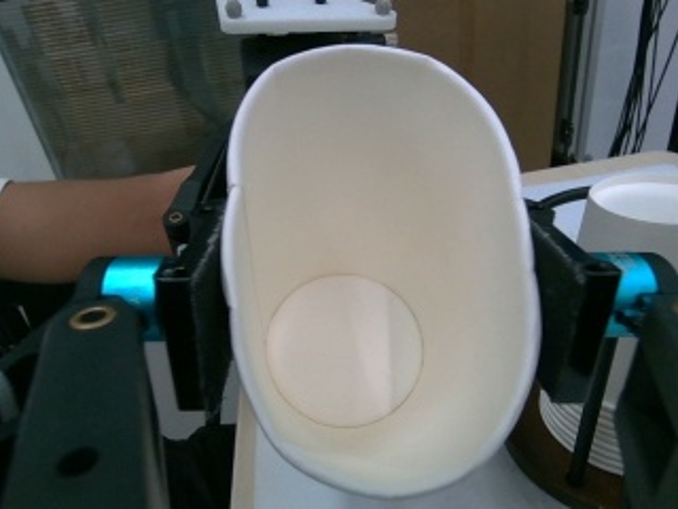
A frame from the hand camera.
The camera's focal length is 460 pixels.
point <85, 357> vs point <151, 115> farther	Point <151, 115>.
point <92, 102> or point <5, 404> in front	Point <5, 404>.
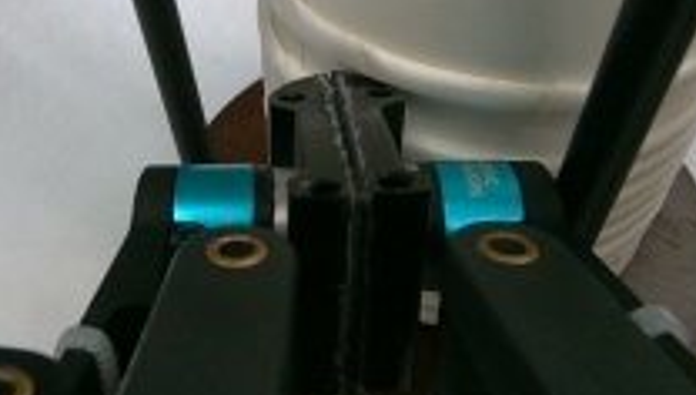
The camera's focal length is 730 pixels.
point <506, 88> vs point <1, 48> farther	Point <1, 48>.
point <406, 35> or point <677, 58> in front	Point <677, 58>.
